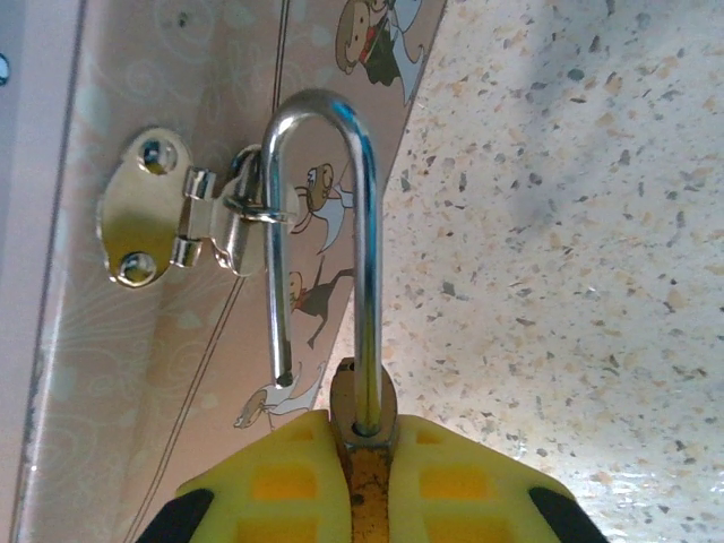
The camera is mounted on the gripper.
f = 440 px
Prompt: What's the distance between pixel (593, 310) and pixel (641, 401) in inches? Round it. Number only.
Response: 1

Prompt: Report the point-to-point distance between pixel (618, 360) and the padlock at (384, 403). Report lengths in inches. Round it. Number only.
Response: 2

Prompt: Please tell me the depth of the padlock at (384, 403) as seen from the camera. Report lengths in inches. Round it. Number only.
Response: 3

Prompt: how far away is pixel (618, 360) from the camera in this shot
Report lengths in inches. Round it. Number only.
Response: 4

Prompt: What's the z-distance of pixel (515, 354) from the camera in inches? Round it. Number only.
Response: 4

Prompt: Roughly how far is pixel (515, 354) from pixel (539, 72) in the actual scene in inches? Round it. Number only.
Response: 3

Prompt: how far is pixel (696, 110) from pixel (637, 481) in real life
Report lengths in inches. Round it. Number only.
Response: 3

